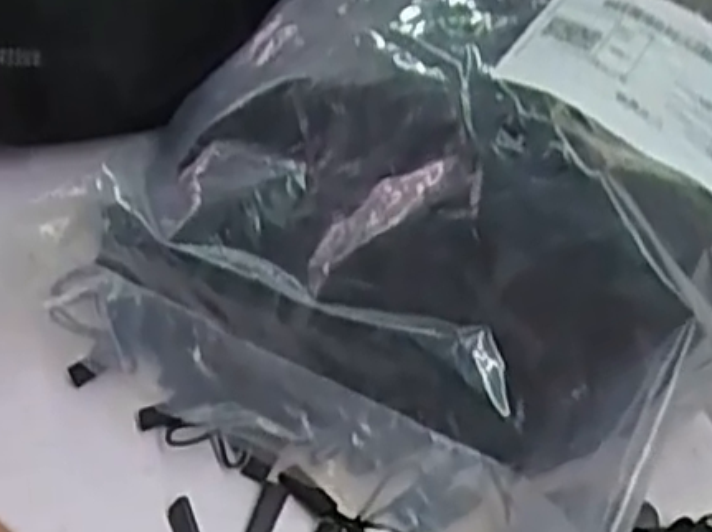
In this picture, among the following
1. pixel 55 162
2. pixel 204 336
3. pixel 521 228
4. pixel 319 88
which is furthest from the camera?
pixel 55 162

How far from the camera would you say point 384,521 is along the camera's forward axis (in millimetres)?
348

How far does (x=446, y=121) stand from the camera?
1.157 ft

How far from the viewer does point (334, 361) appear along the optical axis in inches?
14.08

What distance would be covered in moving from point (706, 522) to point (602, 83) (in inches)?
6.24

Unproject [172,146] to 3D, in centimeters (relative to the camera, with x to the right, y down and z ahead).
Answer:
(-8.2, -5.3, 44.0)

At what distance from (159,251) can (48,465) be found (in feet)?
0.30

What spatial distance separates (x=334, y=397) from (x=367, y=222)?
63 millimetres

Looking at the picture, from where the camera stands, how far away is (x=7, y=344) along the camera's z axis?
390 mm

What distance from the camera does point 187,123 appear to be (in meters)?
0.45

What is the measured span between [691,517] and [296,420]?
0.14 meters

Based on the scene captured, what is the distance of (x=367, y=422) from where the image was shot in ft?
1.12

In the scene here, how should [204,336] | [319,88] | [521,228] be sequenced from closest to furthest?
1. [521,228]
2. [204,336]
3. [319,88]

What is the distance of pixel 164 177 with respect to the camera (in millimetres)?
423

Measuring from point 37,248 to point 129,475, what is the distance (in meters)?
0.10

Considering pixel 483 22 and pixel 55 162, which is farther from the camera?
pixel 55 162

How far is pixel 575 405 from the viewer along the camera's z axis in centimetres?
31.2

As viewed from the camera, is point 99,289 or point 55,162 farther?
point 55,162

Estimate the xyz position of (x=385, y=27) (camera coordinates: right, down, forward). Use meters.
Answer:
(0.011, -0.095, 0.408)

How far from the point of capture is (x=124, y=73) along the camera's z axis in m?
0.47

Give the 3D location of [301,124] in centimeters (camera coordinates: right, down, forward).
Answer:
(-2.2, -5.5, 39.3)

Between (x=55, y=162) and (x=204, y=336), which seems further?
(x=55, y=162)

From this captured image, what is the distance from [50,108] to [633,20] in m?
0.26
